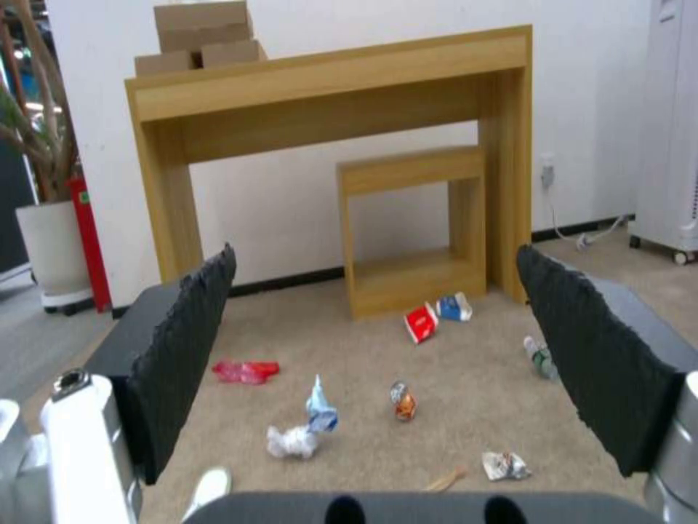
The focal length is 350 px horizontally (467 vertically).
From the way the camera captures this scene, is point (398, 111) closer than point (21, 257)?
Yes

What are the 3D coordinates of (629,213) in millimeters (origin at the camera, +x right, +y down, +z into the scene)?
(1628, -205, 2021)

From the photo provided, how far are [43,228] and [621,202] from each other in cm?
321.2

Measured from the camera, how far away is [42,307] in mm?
2147

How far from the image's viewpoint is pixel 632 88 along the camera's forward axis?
1891mm

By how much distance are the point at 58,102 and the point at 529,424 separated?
94.22 inches

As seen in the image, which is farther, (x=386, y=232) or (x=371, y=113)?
(x=386, y=232)

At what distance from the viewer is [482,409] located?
90.9 centimetres

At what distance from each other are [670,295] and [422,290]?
2.947 ft

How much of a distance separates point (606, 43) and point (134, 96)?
7.269 ft

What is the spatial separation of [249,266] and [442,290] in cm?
99.9

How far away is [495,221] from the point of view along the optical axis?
4.868 ft

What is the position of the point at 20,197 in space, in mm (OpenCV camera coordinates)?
(-2368, -339, 2495)

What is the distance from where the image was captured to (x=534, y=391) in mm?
936

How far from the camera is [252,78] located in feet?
3.740

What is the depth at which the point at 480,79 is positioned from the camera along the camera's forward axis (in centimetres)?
149.0

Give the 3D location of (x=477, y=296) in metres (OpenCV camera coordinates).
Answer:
(0.538, 0.114, 1.476)

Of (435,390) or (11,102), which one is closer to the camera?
(435,390)

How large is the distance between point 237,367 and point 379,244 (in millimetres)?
969

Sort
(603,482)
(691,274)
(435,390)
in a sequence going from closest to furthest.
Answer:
(603,482)
(435,390)
(691,274)

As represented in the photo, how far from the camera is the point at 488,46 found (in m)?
1.204

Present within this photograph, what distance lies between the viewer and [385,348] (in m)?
1.225

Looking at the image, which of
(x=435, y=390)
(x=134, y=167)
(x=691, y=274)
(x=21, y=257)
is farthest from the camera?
(x=21, y=257)
